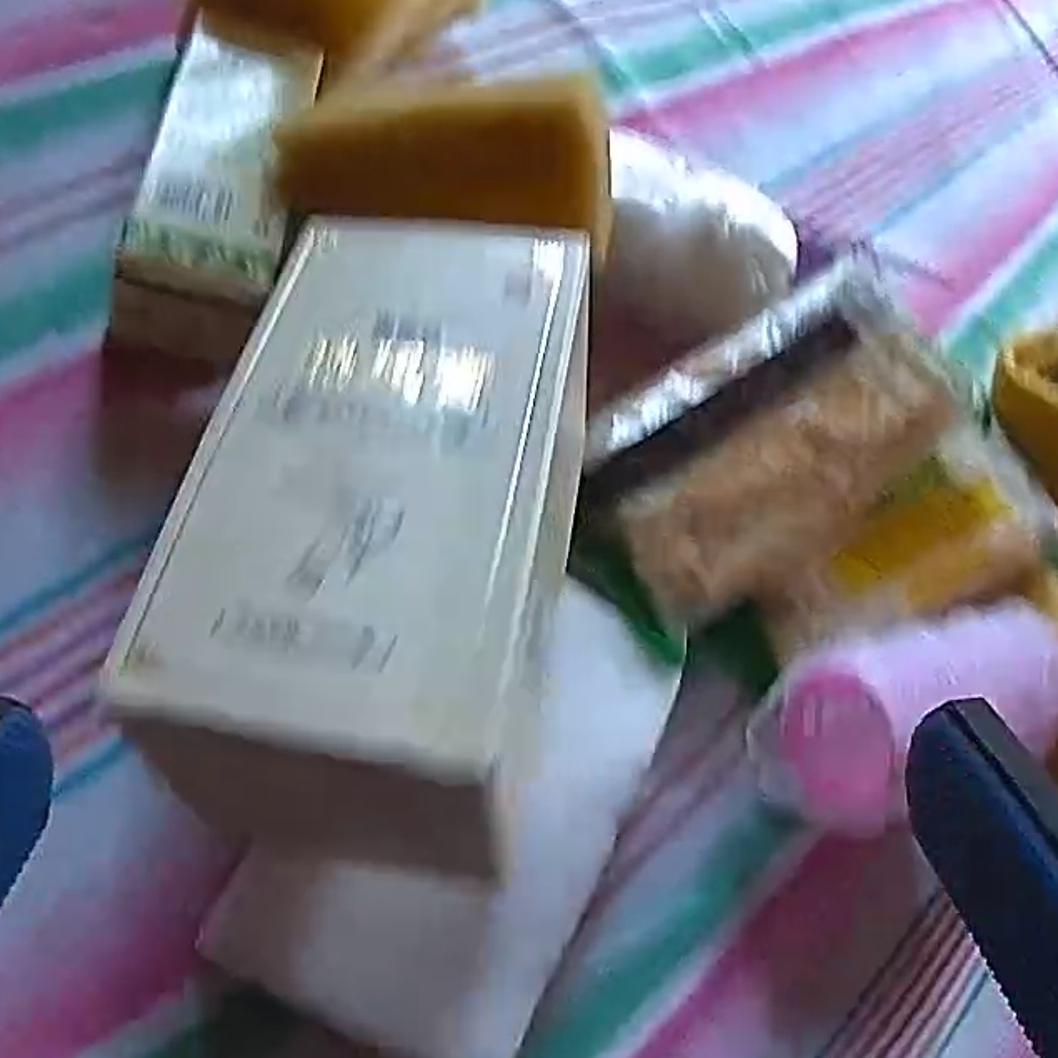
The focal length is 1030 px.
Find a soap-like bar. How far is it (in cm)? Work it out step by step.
Pixel: (489, 154)
Endpoints: (279, 166), (608, 166)
Size in pixels = 608 - 279 = 329 px
Physical size ≈ 6.2 cm
Distance from the camera = focal length * physical size / size in pixels = 1030 * 6.2 / 329 = 19.4 cm
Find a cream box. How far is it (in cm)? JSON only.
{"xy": [322, 665], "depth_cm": 10.9}
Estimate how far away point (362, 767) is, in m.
0.104
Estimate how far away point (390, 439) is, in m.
0.131
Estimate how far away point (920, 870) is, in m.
0.222
